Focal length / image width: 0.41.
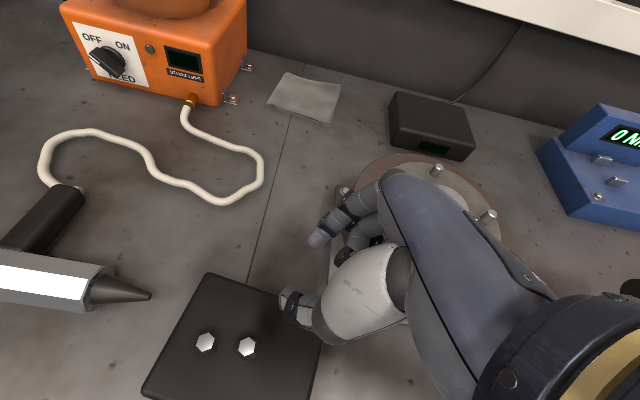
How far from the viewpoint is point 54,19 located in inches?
22.07

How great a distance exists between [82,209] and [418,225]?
1.390ft

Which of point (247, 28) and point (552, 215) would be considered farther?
point (247, 28)

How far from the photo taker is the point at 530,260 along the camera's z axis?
1.484 feet

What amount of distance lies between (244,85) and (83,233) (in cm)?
38.2

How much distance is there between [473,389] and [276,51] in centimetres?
72.4

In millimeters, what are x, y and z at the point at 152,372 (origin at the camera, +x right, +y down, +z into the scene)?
(-152, 156, 248)

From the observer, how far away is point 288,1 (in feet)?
1.863

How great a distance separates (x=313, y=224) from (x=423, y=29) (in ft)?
1.612

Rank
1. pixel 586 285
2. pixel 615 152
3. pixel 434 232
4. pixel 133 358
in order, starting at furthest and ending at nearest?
1. pixel 615 152
2. pixel 586 285
3. pixel 133 358
4. pixel 434 232

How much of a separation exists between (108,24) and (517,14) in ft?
2.272

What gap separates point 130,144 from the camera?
0.411m

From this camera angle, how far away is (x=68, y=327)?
0.920 feet

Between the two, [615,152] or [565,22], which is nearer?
[565,22]

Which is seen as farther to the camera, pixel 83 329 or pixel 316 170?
pixel 316 170

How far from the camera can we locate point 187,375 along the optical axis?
25.2 centimetres

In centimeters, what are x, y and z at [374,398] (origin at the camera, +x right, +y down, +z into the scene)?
(5.9, 21.6, 29.9)

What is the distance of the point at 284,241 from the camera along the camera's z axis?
383 millimetres

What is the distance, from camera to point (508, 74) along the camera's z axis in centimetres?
63.8

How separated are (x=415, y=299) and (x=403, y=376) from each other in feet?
0.982

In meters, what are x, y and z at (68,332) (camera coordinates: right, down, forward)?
(-0.255, 0.134, 0.278)

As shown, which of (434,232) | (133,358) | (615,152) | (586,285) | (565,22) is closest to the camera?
(434,232)

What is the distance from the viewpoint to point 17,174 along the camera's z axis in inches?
14.20
